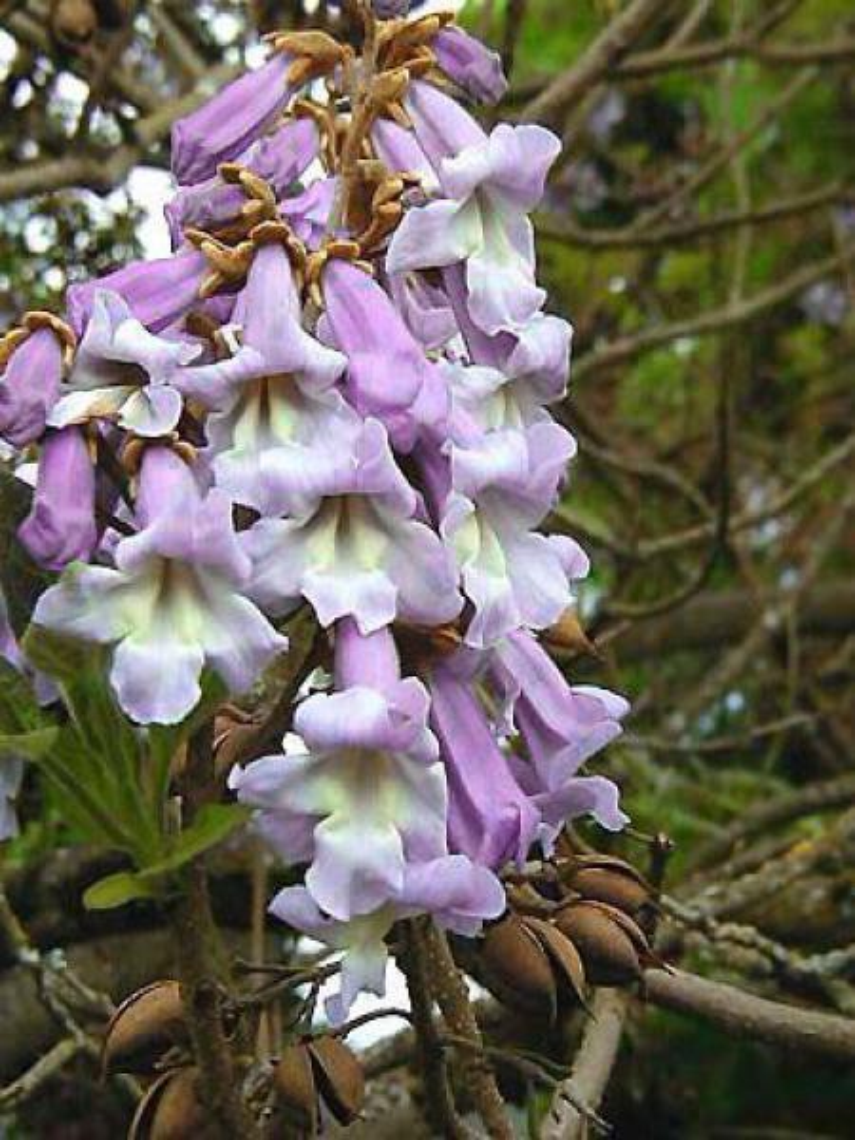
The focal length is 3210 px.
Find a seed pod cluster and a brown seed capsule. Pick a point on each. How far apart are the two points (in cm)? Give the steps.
Seed pod cluster: pixel (569, 935), depth ≈ 89.3 cm
Brown seed capsule: pixel (517, 968), depth ≈ 85.3 cm
Offset across the image ≈ 1.6 cm
Depth offset = 89.3 - 85.3 = 4.0 cm
Straight-line distance = √(offset across the image² + depth offset²) = √(1.6² + 4.0²) = 4.3 cm
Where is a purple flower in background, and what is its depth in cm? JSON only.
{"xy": [166, 597], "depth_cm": 79.1}
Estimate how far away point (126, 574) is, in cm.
78.2
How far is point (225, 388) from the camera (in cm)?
79.8
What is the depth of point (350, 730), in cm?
77.1
